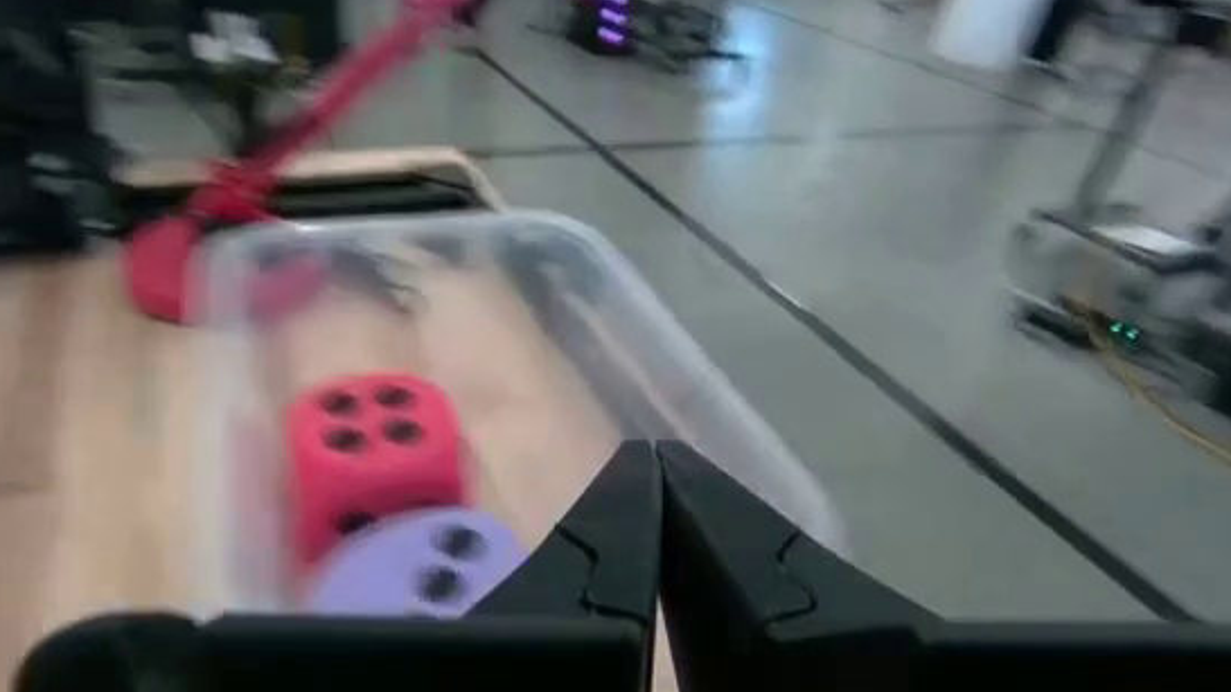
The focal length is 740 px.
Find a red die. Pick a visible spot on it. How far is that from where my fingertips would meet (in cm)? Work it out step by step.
Where the fingertips would meet: pixel (657, 468), depth ≈ 10.9 cm
Red die: pixel (375, 442), depth ≈ 33.0 cm
Forward = object depth − fingertip depth = 33.0 − 10.9 = 22.1 cm
Right of the fingertips ≈ -10.5 cm
Down from the fingertips ≈ 2.6 cm
Straight-line distance = √(forward² + right² + down²) = √(22.1² + (-10.5)² + 2.6²) = 24.6 cm
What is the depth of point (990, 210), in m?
3.267
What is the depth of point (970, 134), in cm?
423.0
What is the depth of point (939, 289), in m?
2.602
